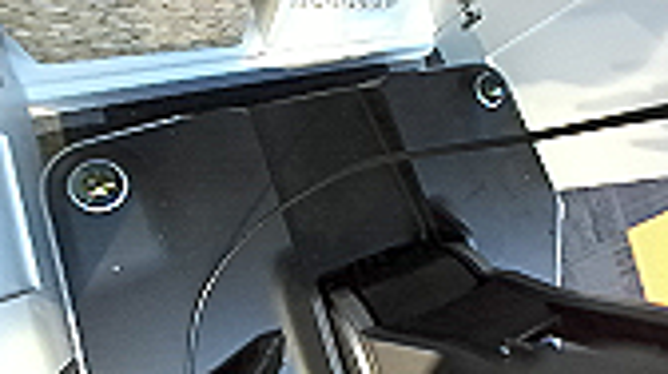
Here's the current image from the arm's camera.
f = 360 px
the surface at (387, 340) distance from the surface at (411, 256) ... 155 mm.
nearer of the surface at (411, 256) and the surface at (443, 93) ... The surface at (411, 256).
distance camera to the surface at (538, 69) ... 640 mm.
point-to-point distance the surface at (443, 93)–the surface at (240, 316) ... 417 mm.
